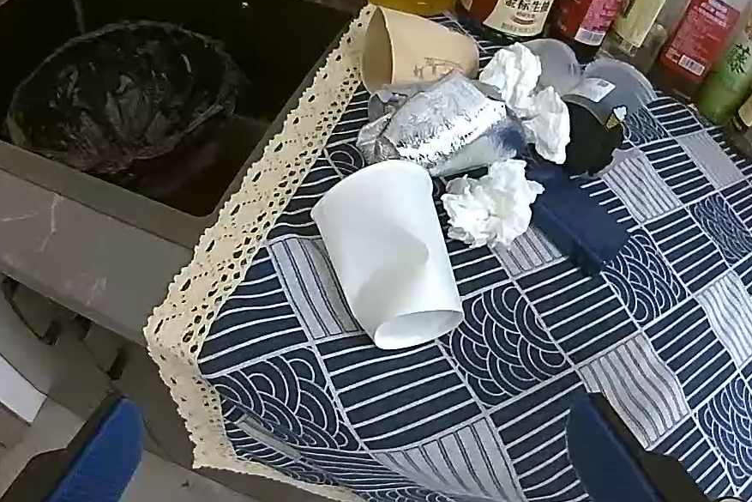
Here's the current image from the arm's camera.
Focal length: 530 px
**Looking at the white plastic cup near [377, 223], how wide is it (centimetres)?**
6.4 centimeters

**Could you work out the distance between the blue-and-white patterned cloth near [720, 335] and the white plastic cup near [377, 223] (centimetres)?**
29.8 centimeters

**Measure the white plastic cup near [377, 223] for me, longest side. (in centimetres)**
10.6 centimeters

